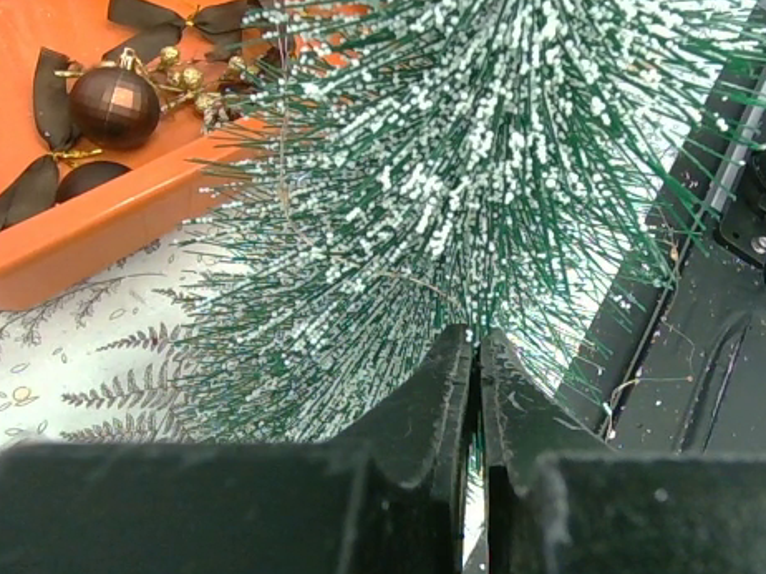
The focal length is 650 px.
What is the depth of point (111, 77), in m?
0.373
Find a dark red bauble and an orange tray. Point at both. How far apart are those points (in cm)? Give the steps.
Dark red bauble: pixel (116, 108), depth ≈ 37.0 cm
Orange tray: pixel (20, 0), depth ≈ 42.8 cm
Difference across the image ≈ 13.0 cm
Depth difference = 42.8 − 37.0 = 5.8 cm
Straight-line distance = √(difference across the image² + depth difference²) = √(13.0² + 5.8²) = 14.2 cm
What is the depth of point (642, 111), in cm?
12.5
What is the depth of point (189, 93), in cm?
41.7
